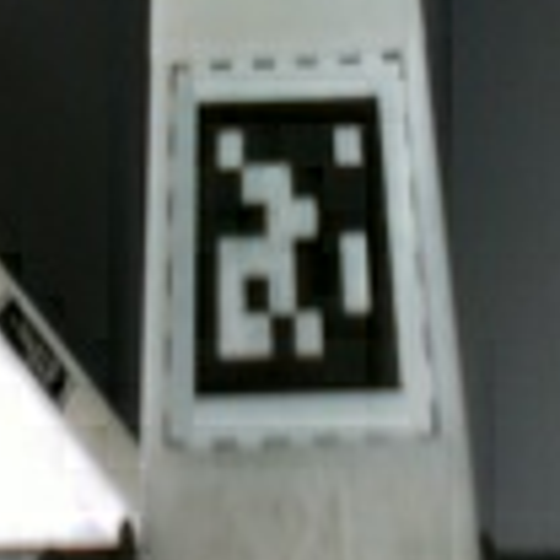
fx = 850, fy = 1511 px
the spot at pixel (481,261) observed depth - 9.6 in
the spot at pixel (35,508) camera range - 9.5 in
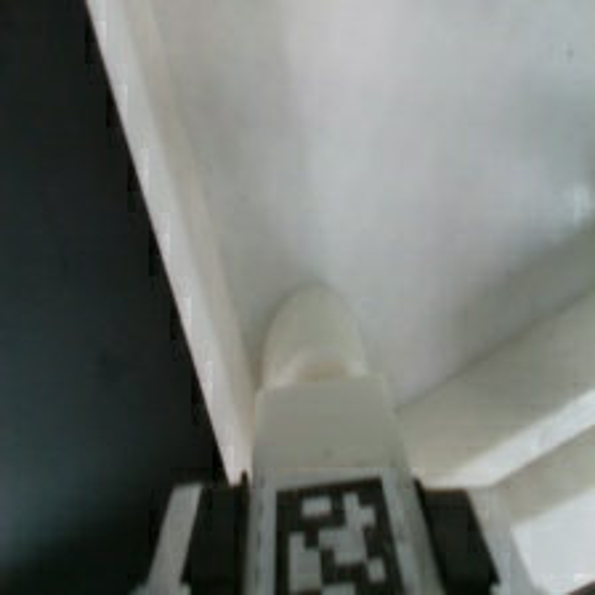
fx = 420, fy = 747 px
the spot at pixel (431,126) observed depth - 4.9 in
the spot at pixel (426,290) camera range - 5.3 in
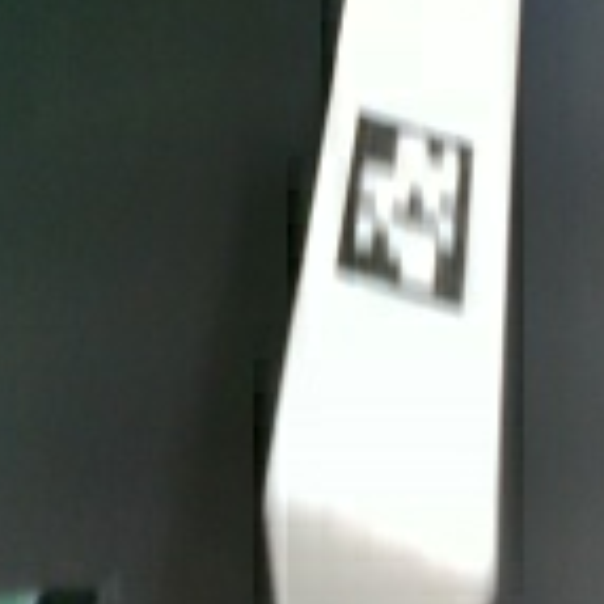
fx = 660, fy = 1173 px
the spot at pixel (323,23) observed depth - 6.3 in
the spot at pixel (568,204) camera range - 5.4 in
